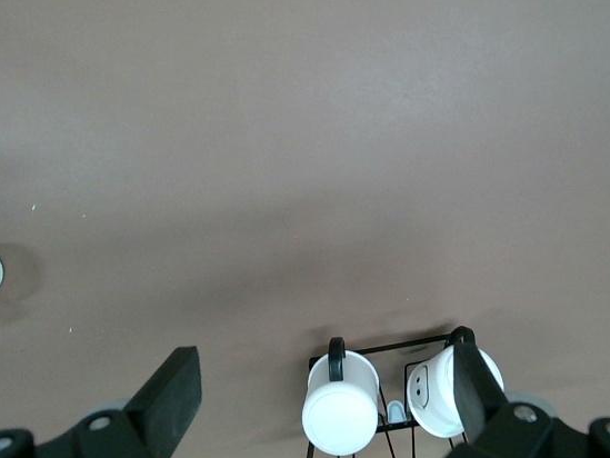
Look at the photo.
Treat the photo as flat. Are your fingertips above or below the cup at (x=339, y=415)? above
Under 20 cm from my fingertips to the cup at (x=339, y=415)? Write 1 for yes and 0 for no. 0
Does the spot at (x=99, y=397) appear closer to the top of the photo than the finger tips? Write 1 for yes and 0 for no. 0
